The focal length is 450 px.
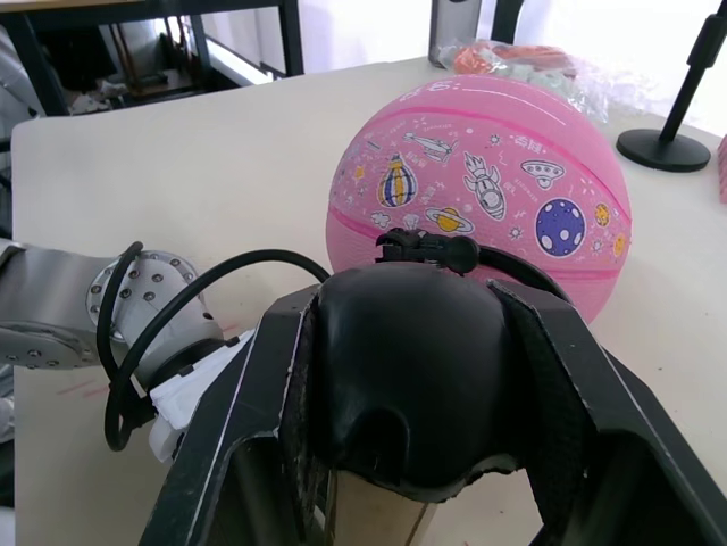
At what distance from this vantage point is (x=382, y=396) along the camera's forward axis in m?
0.063

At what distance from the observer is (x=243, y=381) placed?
0.203 ft

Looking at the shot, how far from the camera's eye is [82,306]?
224 mm

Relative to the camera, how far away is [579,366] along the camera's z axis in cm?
6.1

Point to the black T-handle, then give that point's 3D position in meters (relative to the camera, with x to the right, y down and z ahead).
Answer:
(409, 377), at (0.006, 0.016, 0.064)

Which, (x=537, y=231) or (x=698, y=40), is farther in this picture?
(x=698, y=40)

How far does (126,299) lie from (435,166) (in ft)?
0.565

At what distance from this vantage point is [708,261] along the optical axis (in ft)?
1.260

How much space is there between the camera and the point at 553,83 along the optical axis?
59.2 cm

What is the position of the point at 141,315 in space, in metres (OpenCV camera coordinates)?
(-0.115, 0.025, 0.226)

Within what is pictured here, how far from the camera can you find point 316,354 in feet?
0.239

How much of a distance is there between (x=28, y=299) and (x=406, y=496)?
0.234 meters

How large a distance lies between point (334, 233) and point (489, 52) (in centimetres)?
55.3

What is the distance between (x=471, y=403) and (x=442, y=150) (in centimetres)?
17.0

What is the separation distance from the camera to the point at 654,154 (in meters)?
0.521

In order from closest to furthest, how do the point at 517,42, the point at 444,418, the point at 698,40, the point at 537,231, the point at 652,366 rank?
the point at 444,418, the point at 537,231, the point at 652,366, the point at 698,40, the point at 517,42

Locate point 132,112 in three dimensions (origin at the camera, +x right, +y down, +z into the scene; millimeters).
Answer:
(-357, -237, 669)

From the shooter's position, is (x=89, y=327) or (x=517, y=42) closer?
(x=89, y=327)
